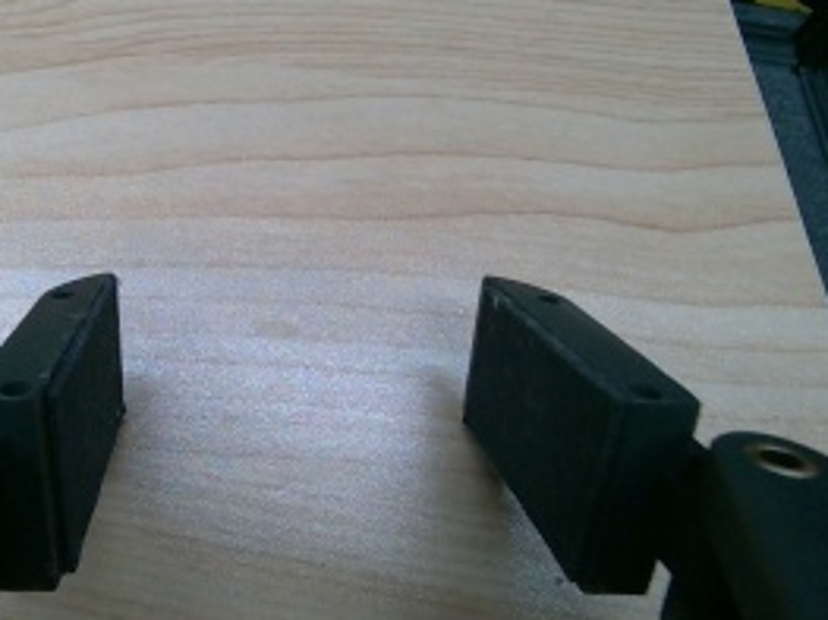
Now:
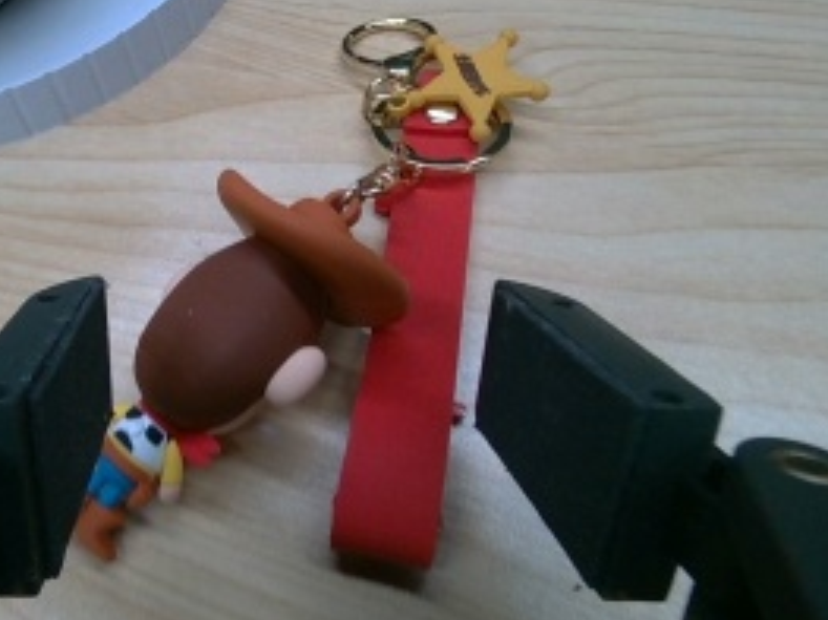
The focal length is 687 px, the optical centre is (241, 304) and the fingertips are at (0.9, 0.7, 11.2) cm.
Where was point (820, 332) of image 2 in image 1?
[184, 193]
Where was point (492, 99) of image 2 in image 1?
out of view
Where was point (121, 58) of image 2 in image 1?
out of view
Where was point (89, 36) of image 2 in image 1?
out of view
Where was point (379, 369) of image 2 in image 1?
out of view
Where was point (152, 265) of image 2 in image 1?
out of view
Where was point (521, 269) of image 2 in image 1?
out of view
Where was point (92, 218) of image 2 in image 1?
out of view
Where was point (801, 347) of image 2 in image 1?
[164, 209]
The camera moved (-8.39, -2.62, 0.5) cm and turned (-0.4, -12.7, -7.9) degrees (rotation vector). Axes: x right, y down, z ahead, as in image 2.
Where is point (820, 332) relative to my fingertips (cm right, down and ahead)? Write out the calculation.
Match in image 1: (184, 193)
Lens distortion: small
Corrected for the turn = (184, 193) rotated by (0.4, 12.7, 7.9) degrees = (353, 191)
Disparity in x = 353 − 820 = -467 px
Pixels from centre = 353 − 241 = 112 px
Depth = (focal length × move right − pixels from centre × move ahead) / disparity = (687 × (-8.39) − 112 × 0.5) / (-467) = (-5763.93 − 56) / (-467) = -5819.93 / (-467) = 12.5 cm
Right of the camera ≈ 10.7 cm
Down from the camera ≈ 0.5 cm
Offset = (right, down, depth) − fingertips = (10.7, 0.5, 12.5) − (0.9, 0.7, 11.2) = (9.8, -0.2, 1.3) cm
Between the fingers? no
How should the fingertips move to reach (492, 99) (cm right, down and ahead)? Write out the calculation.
Match in image 1: out of view, so can't triangulate
Estimated depth ≈ 14.6 cm
Right of the camera = (x − centre x) × depth / focal length = (492 − 241) × 14.6 / 687 = 5.3 cm
Down from the camera = (y − centre y) × depth / focal length = (99 − 304) × 14.6 / 687 = -4.4 cm
Offset = (right, down, depth) − fingertips = (5.3, -4.4, 14.6) − (0.9, 0.7, 11.2) = (4.4, -5.1, 3.4) cm
Between the fingers? no
